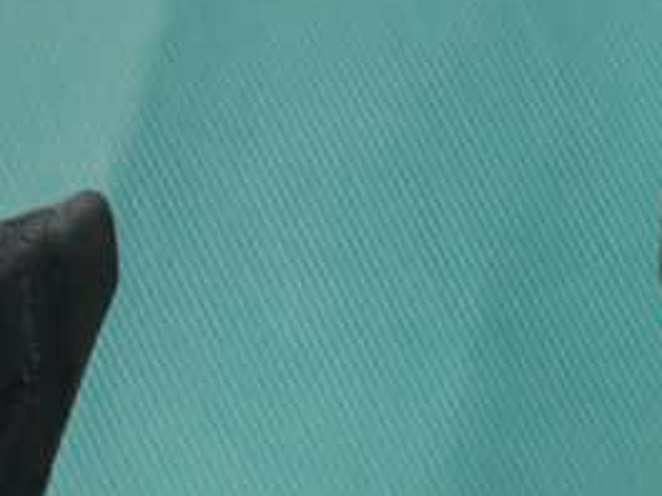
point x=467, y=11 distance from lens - 0.251 metres
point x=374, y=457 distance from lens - 0.241 metres
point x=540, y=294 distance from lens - 0.247 metres
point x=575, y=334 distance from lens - 0.246 metres
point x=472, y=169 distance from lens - 0.248 metres
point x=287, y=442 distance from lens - 0.241 metres
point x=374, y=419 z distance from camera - 0.242 metres
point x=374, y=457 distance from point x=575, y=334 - 0.036 metres
